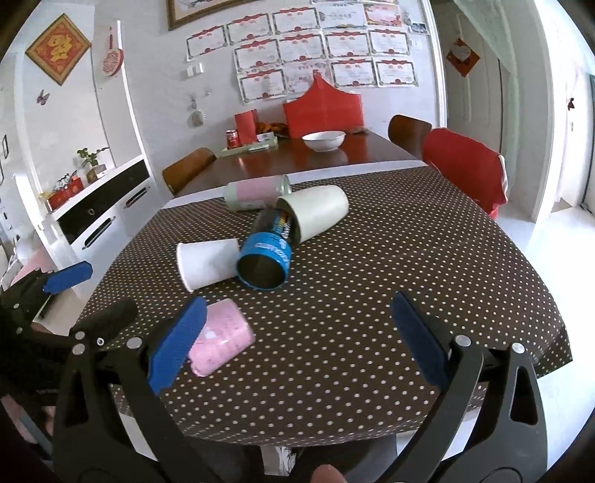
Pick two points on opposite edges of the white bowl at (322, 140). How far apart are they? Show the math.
Actual size ≈ 15.3 cm
Edge pixels: (303, 141), (343, 141)
Apparent size = 343 - 303 = 40 px
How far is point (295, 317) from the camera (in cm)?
25.4
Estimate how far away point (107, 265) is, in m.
0.954
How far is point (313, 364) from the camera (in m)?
0.199
